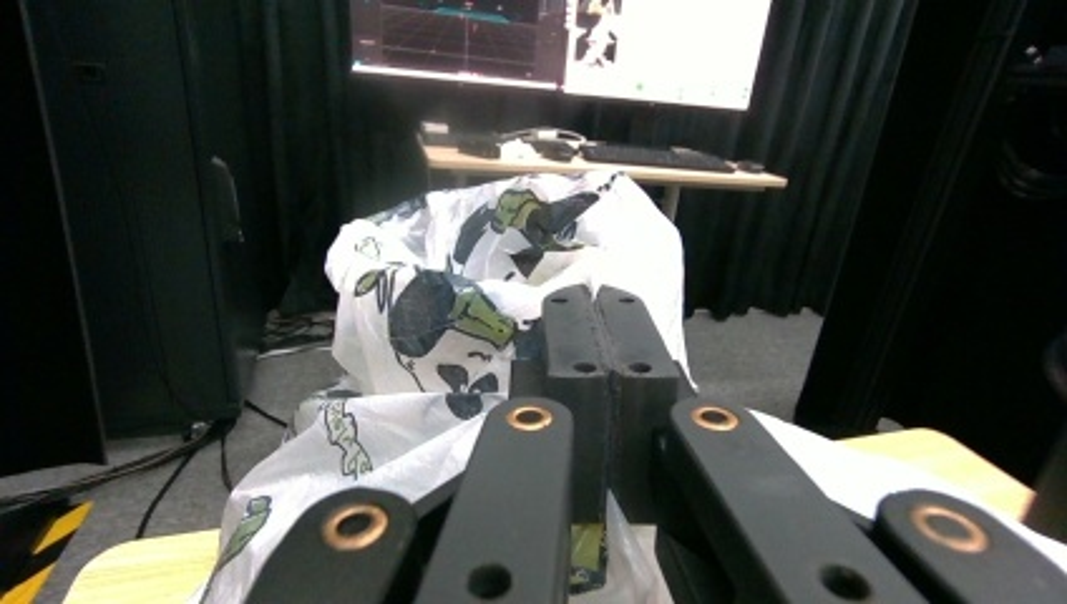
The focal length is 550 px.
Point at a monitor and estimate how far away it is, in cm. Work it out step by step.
Location: (653, 51)
Edge pixels: (353, 55), (758, 55)
Apparent span = 758 - 353 = 405 px
True span: about 115.1 cm
Depth = focal length * true span / apparent span = 550 * 115.1 / 405 = 156.3 cm
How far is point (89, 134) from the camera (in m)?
1.022
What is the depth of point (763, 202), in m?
2.183
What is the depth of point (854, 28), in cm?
203.1
